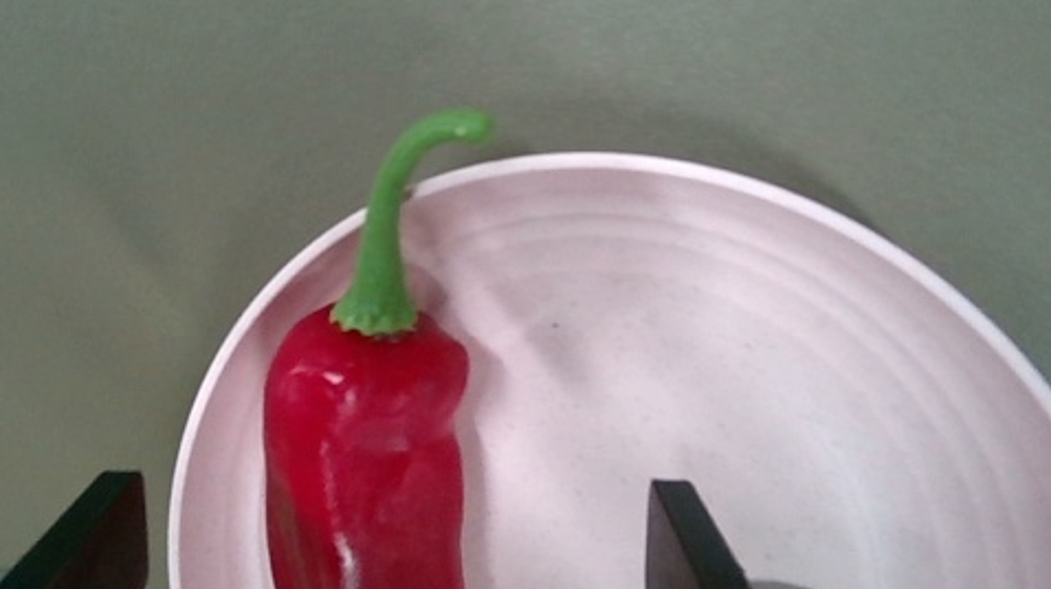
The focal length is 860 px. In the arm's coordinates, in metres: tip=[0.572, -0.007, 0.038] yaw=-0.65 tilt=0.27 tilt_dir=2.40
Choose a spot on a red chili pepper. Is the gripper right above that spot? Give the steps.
Red chili pepper: at (368, 513)
Going straight down, the gripper lands at: (411, 509)
Offset right in the picture ≈ -0.008 m
Offset up in the picture ≈ 0.000 m
Picture right, in the arm's axes = (cos(yaw), sin(yaw)) = (cos(-0.65), sin(-0.65)) = (0.796, -0.605)
Picture up, in the arm's axes = (-sin(yaw), cos(yaw)) = (0.605, 0.796)
Move = offset right × picture right + offset up × picture up = -0.008 × (0.796, -0.605) + 0.000 × (0.605, 0.796) = (-0.006, 0.005) m
Goal = tip + move = (0.572, -0.007) + (-0.006, 0.005) = (0.566, -0.002) m
Distance to move = √((-0.006)² + 0.005²) = 0.008 m
Lined up (within 0.02 m)? 0.008 < 0.02, so yes
